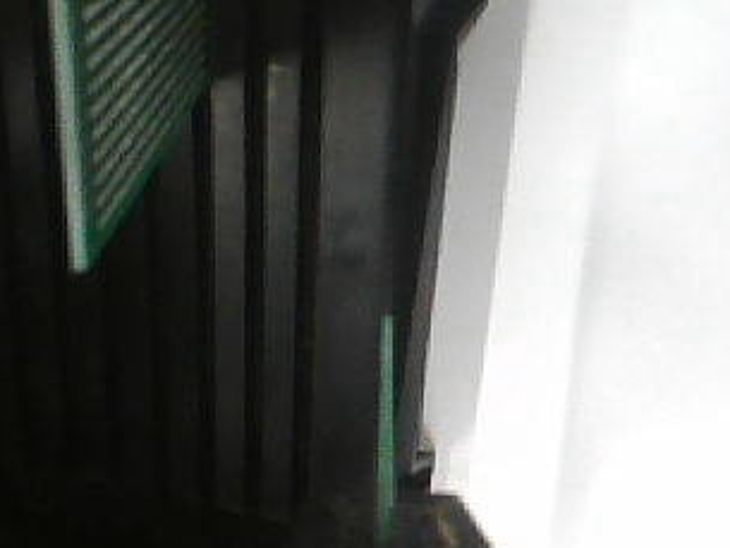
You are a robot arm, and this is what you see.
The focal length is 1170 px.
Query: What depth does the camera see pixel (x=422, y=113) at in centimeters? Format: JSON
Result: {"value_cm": 19}
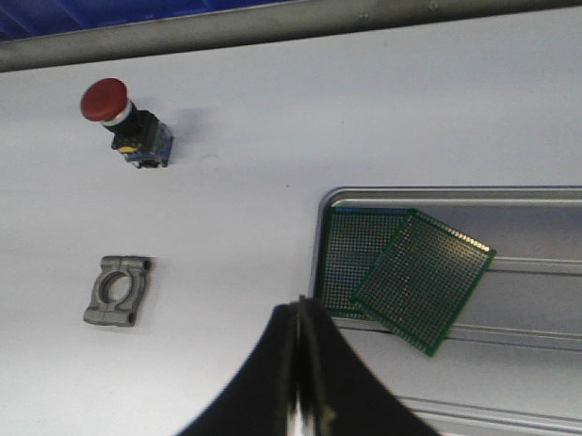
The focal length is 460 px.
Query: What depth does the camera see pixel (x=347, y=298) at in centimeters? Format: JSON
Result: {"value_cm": 31}
